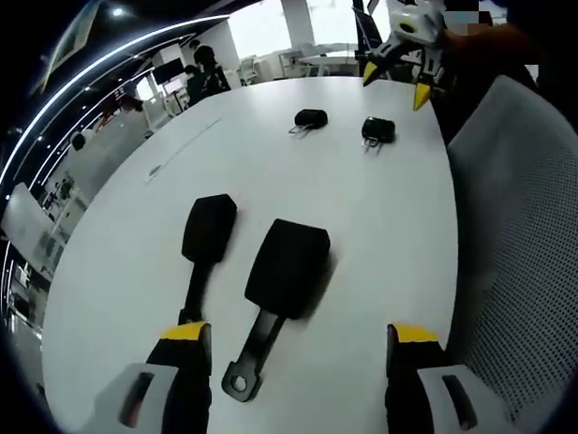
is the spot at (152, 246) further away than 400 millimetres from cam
No.

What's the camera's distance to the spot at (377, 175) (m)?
Roughly 0.218 metres.

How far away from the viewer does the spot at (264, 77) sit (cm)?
Roughly 380.3 centimetres.

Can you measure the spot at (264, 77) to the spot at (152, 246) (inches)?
Roughly 192.7 inches.

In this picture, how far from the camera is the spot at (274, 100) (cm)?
Roughly 49.2 centimetres.

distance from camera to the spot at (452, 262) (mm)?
Roughly 132 millimetres.

